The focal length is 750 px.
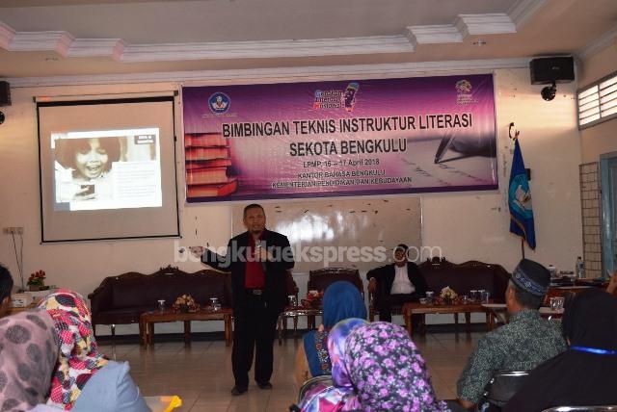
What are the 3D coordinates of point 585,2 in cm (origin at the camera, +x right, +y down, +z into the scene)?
(283, -208, 765)

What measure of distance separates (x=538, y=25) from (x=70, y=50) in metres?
5.48

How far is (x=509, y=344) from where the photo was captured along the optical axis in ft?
10.8

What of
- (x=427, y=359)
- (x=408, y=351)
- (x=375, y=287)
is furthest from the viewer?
(x=375, y=287)

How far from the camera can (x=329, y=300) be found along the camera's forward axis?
143 inches

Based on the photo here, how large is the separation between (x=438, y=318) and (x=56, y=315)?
298 inches

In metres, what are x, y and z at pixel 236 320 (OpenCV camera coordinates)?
(-0.64, 1.01, 6.62)

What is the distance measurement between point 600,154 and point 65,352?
26.8 feet

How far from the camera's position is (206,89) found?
33.5 feet

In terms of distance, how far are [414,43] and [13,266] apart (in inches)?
240

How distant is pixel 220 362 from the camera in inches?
325

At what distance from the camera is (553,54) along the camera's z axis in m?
9.95

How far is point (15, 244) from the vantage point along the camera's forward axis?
33.5 feet

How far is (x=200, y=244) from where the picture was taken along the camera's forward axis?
1023cm

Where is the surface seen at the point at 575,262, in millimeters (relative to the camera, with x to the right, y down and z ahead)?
(3638, 770, 10219)

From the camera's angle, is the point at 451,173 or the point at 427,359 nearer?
the point at 427,359

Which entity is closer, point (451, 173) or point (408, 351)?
point (408, 351)

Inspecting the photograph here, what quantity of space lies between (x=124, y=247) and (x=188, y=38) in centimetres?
303

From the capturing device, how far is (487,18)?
8633mm

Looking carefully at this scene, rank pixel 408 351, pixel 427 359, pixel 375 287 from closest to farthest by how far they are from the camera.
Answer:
pixel 408 351 < pixel 427 359 < pixel 375 287

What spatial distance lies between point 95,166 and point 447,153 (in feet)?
15.7

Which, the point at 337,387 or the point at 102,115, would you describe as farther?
the point at 102,115

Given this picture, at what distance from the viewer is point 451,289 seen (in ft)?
31.8
